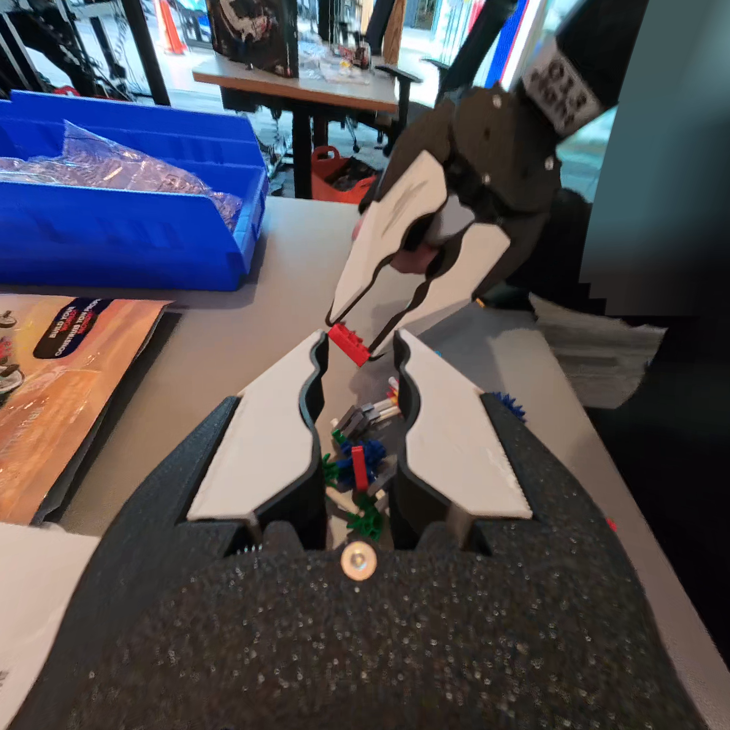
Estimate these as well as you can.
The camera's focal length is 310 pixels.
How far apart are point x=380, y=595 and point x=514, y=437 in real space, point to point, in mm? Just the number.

51

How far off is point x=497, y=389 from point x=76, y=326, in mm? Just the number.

364

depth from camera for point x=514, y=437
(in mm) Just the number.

79

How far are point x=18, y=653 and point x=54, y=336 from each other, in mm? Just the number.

255

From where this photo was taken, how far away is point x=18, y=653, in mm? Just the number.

72

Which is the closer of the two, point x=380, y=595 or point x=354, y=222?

point x=380, y=595

